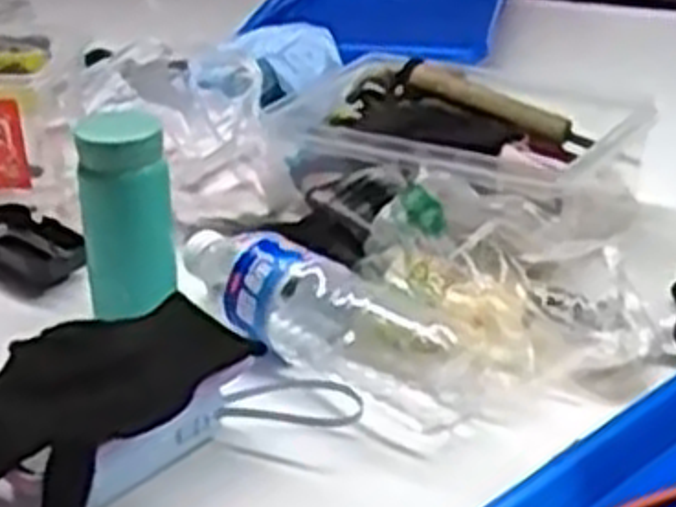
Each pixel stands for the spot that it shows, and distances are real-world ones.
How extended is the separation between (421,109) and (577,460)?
422mm

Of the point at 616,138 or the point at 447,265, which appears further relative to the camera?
the point at 616,138

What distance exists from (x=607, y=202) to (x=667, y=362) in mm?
197

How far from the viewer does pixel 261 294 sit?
758 millimetres

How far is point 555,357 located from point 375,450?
5.36 inches

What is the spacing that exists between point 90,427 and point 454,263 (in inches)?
9.65

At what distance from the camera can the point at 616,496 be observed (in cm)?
63.8

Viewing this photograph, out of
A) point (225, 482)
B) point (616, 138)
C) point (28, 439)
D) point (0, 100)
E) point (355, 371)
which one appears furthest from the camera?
point (0, 100)

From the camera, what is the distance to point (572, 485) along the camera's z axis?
63.5 centimetres

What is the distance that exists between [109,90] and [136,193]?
189 mm

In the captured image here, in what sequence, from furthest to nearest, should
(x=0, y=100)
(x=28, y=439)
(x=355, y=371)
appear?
(x=0, y=100) → (x=355, y=371) → (x=28, y=439)

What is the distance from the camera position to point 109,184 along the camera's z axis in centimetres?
78.0

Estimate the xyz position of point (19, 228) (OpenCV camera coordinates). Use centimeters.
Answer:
(-24.0, -1.9, 93.8)

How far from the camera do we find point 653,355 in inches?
29.18

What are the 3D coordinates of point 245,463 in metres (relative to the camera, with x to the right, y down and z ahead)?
(-0.049, 0.112, 0.675)

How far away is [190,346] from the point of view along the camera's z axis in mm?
678

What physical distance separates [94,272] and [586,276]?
32.2 cm

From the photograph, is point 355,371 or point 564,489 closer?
point 564,489

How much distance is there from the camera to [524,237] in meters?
0.775

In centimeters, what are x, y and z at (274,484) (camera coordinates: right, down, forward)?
(-3.3, 12.0, 66.2)

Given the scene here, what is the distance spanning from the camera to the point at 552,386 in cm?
72.9

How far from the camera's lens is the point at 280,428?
2.252ft

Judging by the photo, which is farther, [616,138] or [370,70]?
[370,70]
